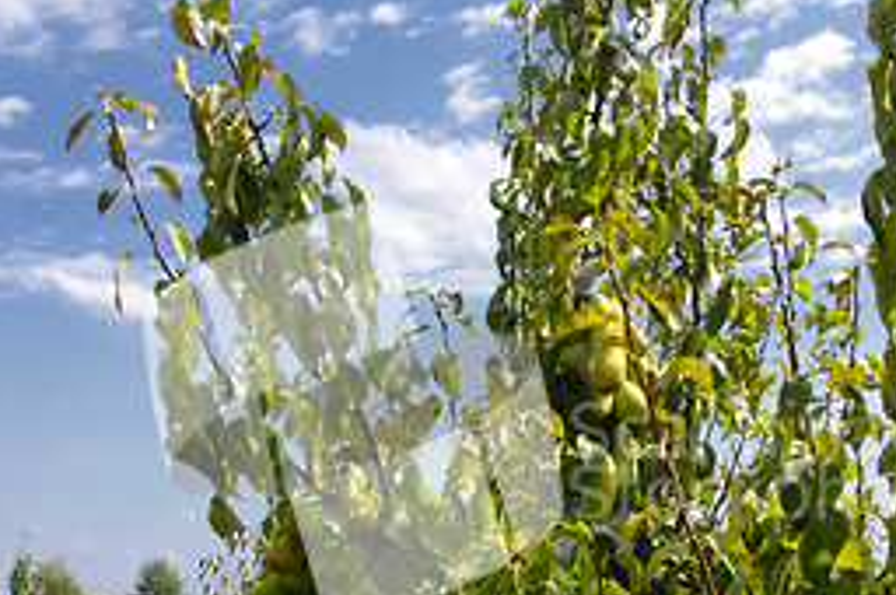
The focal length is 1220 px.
Report the depth value at the pear cluster near <600, 404>.
(A) 134 centimetres
(B) 260 centimetres
(C) 987 centimetres
(D) 507 centimetres
A
Is the spot at <208, 271> less than 62 centimetres out from the lens?
(A) Yes
(B) No
B
How far away from the viewer does the spot at <344, 288> sit?
(A) 209 centimetres
(B) 88 centimetres
(C) 136 centimetres
(D) 323 centimetres
C
